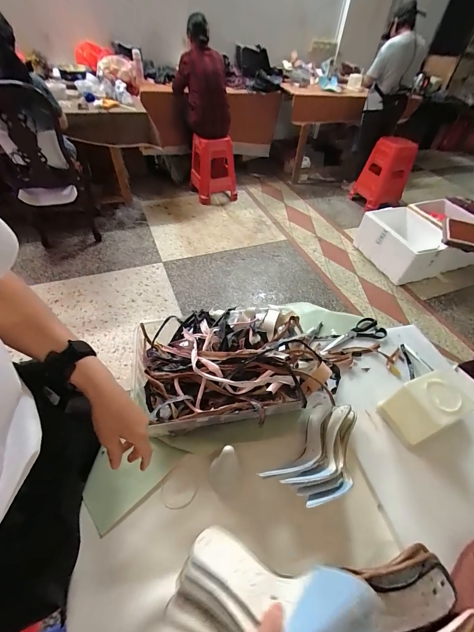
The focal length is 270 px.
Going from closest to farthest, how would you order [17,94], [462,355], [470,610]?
[470,610] → [17,94] → [462,355]

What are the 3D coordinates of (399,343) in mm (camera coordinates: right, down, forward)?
(464, 81, 763)

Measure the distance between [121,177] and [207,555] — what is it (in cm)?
259.9

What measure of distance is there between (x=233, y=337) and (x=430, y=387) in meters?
0.42

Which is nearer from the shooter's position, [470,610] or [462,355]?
[470,610]

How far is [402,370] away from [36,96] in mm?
2063

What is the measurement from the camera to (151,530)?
17.57 inches

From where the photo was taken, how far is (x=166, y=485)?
1.619 ft

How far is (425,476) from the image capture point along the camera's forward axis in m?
0.52

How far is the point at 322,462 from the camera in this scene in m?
0.49

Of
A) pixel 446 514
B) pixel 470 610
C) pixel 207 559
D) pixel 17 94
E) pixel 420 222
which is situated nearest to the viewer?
pixel 207 559

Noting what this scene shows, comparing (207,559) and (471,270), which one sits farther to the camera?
(471,270)

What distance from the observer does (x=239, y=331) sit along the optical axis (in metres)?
0.61

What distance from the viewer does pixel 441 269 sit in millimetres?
1997

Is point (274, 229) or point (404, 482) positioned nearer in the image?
point (404, 482)

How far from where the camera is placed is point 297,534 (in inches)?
17.43

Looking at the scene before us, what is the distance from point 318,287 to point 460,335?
958 mm

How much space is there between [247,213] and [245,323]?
2.08 metres

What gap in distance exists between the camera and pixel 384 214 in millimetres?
2190

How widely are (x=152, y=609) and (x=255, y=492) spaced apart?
0.712 ft

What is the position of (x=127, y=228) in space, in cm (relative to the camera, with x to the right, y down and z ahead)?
(-84.4, -66.6, 220.2)

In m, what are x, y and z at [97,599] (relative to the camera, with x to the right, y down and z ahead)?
(-0.205, 0.421, 0.384)

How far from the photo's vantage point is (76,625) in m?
0.37
